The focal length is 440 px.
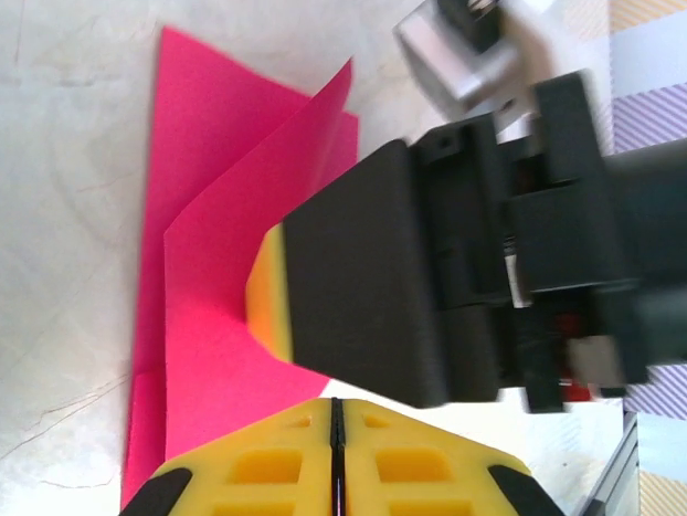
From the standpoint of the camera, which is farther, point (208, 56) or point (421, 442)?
point (208, 56)

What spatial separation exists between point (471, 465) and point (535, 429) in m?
0.328

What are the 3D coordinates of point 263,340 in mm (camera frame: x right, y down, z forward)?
(-22, 23, 119)

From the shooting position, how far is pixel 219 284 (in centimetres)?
14.0

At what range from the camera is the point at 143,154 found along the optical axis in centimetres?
12.4

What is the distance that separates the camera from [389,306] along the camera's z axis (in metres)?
0.094

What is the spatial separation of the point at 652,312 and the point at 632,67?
0.592 meters

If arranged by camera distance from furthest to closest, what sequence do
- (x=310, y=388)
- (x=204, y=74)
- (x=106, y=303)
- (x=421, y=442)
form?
(x=310, y=388) > (x=204, y=74) > (x=106, y=303) > (x=421, y=442)

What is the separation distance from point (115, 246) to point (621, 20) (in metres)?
0.657

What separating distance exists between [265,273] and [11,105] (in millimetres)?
73

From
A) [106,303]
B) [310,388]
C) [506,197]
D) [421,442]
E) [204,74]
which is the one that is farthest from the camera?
[310,388]

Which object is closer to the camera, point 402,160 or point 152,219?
point 402,160

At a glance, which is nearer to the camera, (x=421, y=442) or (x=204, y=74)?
(x=421, y=442)

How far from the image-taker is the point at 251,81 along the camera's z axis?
152 millimetres

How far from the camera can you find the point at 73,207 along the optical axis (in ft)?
0.364

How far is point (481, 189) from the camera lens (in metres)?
0.100

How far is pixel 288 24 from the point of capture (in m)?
0.164

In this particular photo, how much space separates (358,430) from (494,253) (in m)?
0.050

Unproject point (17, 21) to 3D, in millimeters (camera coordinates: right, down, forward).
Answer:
(-79, -57, 102)

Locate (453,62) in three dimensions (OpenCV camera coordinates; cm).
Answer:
(3.3, -5.9, 13.0)

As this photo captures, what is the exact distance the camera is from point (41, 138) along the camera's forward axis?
4.17 inches

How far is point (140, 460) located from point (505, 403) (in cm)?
25.2

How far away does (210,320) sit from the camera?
138 mm
